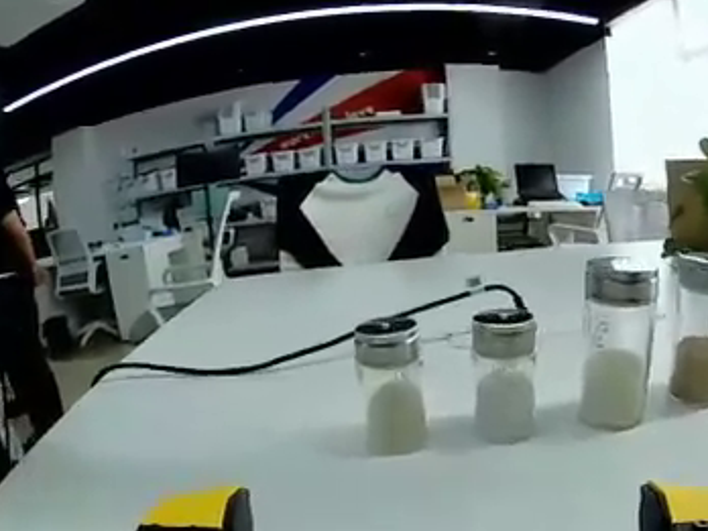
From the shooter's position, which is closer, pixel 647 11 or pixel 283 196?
pixel 283 196

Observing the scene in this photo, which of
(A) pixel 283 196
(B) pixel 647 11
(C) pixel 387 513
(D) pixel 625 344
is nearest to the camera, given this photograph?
(C) pixel 387 513

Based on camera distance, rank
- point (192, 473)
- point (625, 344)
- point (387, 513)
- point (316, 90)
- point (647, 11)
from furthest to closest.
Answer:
point (316, 90)
point (647, 11)
point (192, 473)
point (625, 344)
point (387, 513)

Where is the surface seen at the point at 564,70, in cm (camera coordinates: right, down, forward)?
(238.0, -243.1, 431.6)

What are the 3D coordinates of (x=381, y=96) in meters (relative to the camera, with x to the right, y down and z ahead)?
(0.266, -2.109, 5.069)

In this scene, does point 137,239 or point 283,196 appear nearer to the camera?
point 283,196

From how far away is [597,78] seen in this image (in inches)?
143.75

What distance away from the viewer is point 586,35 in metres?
3.61

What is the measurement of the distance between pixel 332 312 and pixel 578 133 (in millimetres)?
4632

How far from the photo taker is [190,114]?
5.11 m

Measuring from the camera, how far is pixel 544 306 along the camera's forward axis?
57.1cm

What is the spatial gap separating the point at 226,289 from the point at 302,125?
4526 millimetres

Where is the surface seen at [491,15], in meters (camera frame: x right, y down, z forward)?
(1.348, -2.821, 3.995)

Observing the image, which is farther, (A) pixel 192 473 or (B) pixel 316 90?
(B) pixel 316 90

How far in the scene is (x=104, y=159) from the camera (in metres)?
5.11

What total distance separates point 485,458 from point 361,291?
0.54m

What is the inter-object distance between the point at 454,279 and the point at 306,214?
510 mm

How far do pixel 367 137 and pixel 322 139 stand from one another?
0.54m

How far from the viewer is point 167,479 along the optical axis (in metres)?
0.27

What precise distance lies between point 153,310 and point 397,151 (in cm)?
387.6

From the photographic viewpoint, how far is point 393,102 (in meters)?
5.06

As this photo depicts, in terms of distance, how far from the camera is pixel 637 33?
2.84 m

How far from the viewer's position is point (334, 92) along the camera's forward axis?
513.3cm
